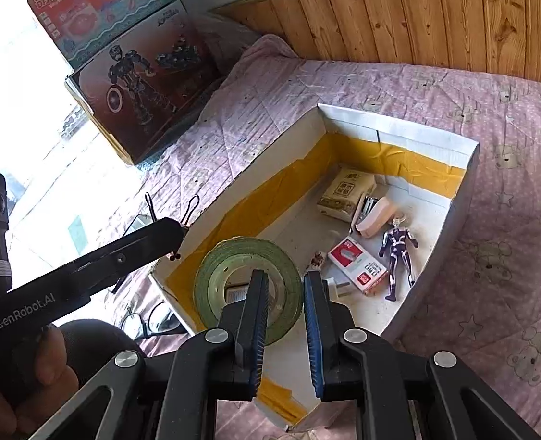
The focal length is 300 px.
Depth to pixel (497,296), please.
9.7 in

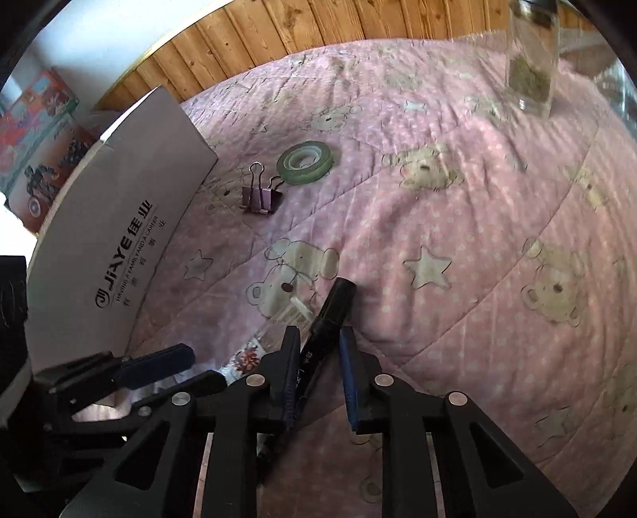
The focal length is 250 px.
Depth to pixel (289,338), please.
4.2 in

